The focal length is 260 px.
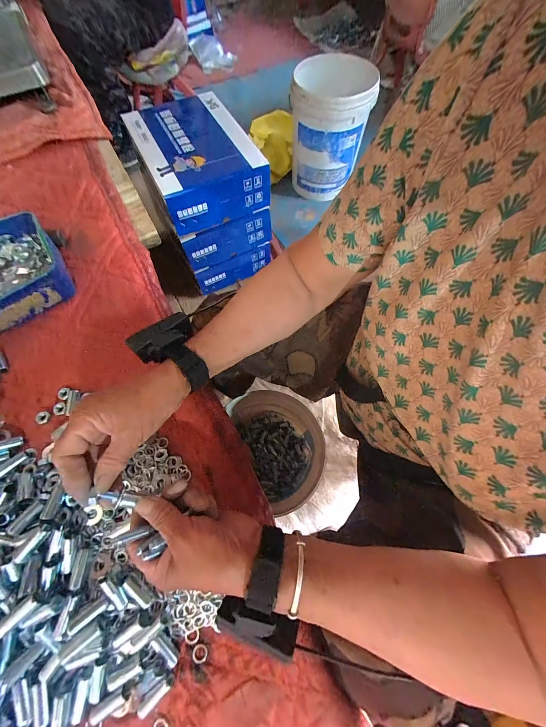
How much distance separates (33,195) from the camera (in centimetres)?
48.3

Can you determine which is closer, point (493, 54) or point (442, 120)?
point (493, 54)

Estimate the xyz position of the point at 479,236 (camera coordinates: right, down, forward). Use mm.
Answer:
(152, -94, 195)

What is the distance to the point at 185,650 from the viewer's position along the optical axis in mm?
266

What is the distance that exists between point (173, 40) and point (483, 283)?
5.453ft

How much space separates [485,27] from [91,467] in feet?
1.396

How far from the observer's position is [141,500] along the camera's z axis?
0.251 m

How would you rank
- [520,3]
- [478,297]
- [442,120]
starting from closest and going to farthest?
1. [520,3]
2. [442,120]
3. [478,297]

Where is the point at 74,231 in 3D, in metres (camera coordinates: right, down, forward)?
(-0.329, -0.218, 0.437)

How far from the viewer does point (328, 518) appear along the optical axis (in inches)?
28.49

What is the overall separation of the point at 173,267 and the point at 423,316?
78.5 cm

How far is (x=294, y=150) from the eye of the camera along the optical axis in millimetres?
1086

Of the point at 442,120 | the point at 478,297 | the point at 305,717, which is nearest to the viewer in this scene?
the point at 442,120

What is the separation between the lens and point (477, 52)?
156 mm

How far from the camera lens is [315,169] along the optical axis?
103.7cm

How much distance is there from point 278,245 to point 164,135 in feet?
1.809

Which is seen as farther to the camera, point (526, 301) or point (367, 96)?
point (367, 96)

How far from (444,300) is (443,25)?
1.693 m

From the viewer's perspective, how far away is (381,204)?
0.785 feet

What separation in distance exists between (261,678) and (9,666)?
9.14 inches

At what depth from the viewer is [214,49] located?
175.7 cm

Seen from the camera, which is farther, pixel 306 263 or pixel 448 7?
pixel 448 7

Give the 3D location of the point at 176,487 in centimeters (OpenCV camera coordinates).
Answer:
(-9.4, 12.2, 26.0)
